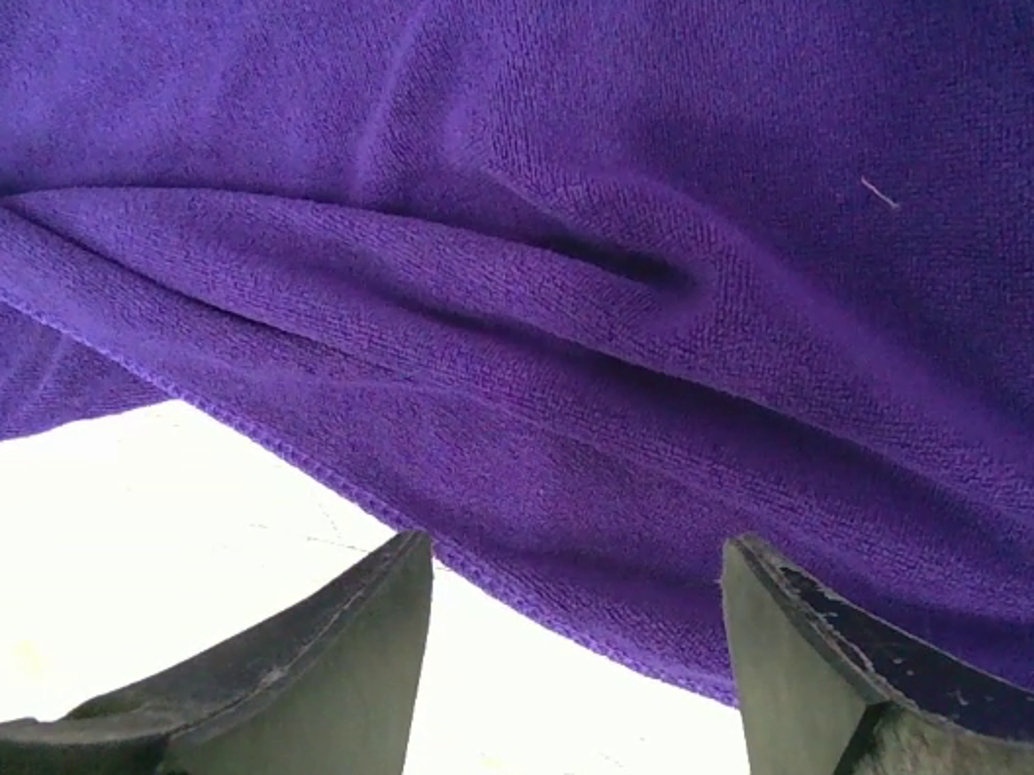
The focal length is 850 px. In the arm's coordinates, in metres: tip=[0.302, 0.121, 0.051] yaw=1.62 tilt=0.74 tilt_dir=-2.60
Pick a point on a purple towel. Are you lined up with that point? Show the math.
Purple towel: pixel (655, 261)
Spot straight below the gripper: (655, 479)
Gap right in the image ≈ -0.001 m
Gap up in the image ≈ 0.048 m
Image right, in the arm's axes = (cos(yaw), sin(yaw)) = (cos(1.62), sin(1.62)) = (-0.049, 0.999)
Image up, in the arm's axes = (-sin(yaw), cos(yaw)) = (-0.999, -0.049)
Move = gap right × image right + gap up × image up = -0.001 × (-0.049, 0.999) + 0.048 × (-0.999, -0.049) = (-0.048, -0.003) m
New position = tip + move = (0.302, 0.121) + (-0.048, -0.003) = (0.254, 0.118) m
Length of the move = √((-0.048)² + (-0.003)²) = 0.048 m
Lined up (within 0.02 m)? 0.048 ≥ 0.02, so no
